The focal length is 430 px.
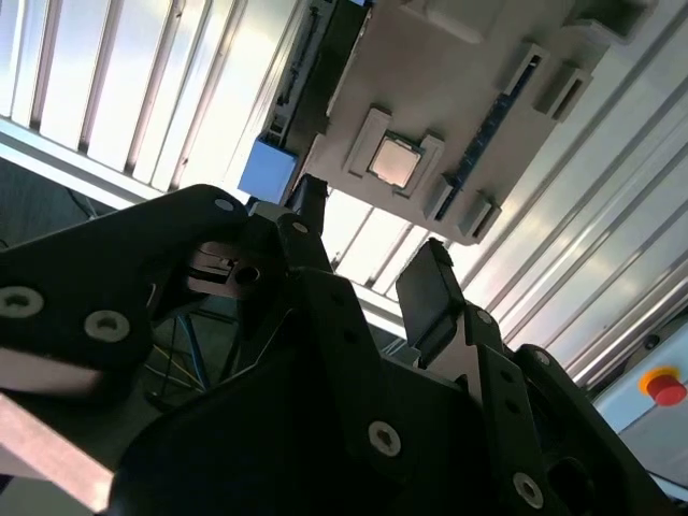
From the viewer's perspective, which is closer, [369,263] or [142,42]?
[142,42]

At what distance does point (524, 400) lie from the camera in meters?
0.09

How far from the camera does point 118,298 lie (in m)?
0.07

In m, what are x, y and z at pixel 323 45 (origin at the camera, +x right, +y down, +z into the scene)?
(-0.008, -0.086, 0.174)

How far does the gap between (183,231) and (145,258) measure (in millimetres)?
14

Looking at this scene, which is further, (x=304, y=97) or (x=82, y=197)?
(x=82, y=197)

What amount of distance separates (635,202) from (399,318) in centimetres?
23.6

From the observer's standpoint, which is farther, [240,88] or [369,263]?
[369,263]

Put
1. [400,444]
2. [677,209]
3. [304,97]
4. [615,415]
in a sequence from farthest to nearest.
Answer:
[615,415], [677,209], [304,97], [400,444]

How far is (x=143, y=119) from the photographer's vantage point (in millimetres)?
346

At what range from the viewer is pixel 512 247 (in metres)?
0.39

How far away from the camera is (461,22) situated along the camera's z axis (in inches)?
6.98

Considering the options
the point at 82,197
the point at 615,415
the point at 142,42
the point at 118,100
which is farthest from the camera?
the point at 82,197

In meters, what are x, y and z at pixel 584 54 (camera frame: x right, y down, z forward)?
(0.175, -0.145, 0.305)

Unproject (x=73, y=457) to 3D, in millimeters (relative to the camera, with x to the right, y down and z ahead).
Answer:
(-38, 29, 60)

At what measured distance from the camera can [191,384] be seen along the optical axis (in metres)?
1.60

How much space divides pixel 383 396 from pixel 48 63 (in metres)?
0.39

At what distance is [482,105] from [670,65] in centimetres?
14.0

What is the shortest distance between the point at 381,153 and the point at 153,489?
310mm

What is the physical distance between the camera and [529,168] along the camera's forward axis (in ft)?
1.16

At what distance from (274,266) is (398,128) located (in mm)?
252

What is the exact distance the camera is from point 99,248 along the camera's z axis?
80 millimetres

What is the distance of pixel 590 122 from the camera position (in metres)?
0.33
